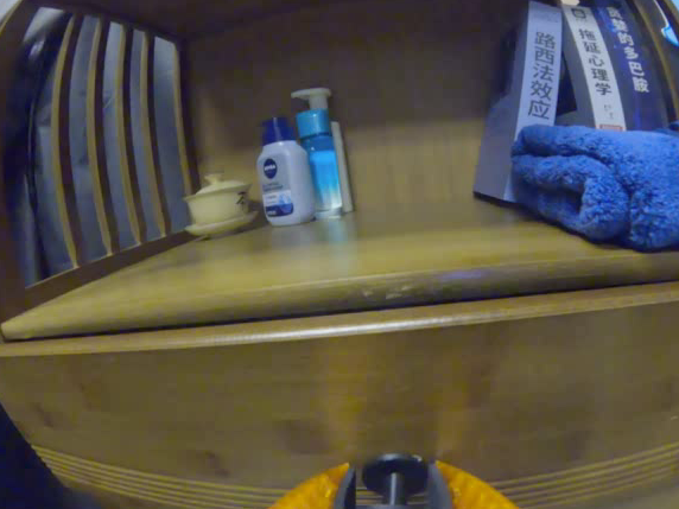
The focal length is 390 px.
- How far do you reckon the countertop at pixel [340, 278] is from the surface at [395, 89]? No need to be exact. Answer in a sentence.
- A straight line from the countertop at pixel [340, 278] to the surface at [395, 89] would be 16 in long.
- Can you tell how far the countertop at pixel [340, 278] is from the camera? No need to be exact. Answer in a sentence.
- Looking through the camera, the countertop at pixel [340, 278] is about 6 in away.
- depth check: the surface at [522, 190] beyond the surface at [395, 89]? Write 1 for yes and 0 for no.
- 0
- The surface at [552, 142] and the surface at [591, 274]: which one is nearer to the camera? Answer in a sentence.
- Checking the surface at [552, 142] against the surface at [591, 274], the one with less depth is the surface at [591, 274].
